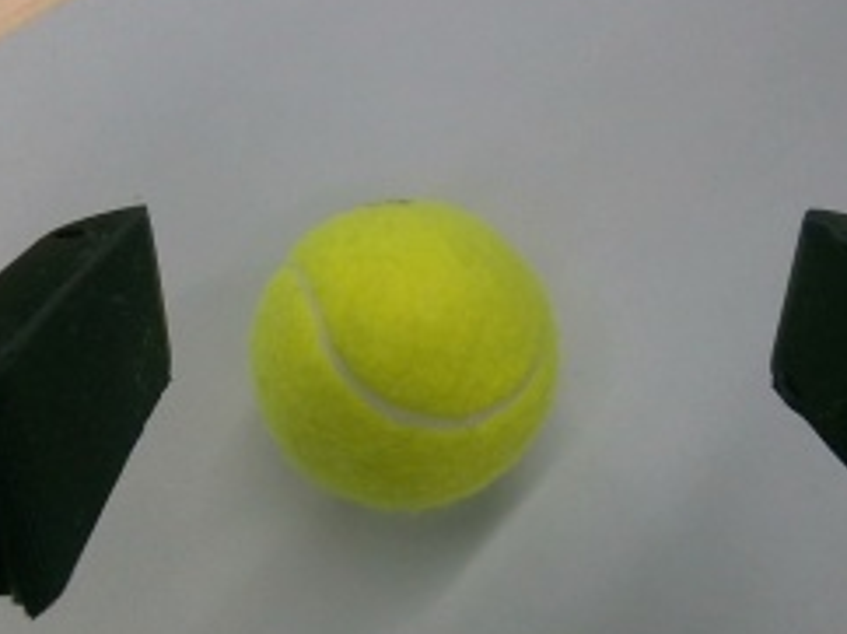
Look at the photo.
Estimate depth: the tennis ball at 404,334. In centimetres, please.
Approx. 13.7 cm.
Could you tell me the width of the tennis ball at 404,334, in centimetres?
Approx. 6.0 cm.
